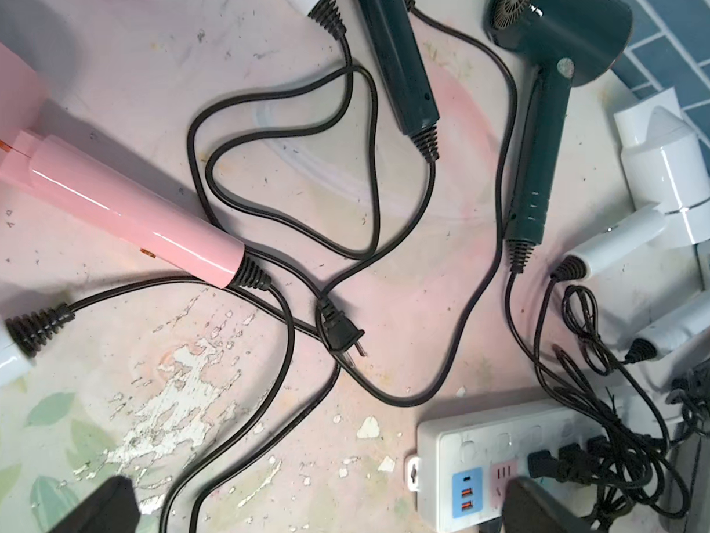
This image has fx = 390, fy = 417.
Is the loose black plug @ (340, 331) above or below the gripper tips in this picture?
Above
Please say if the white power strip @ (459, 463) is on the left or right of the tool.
Right
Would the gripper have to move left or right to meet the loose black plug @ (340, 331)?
Right
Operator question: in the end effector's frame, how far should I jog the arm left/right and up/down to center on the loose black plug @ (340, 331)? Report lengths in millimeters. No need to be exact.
14mm right; 89mm down
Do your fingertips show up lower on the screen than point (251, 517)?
No
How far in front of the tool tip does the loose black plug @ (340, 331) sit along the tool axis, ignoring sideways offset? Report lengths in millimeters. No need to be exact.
173mm
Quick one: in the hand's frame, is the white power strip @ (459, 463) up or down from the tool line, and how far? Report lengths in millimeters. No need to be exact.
197mm down
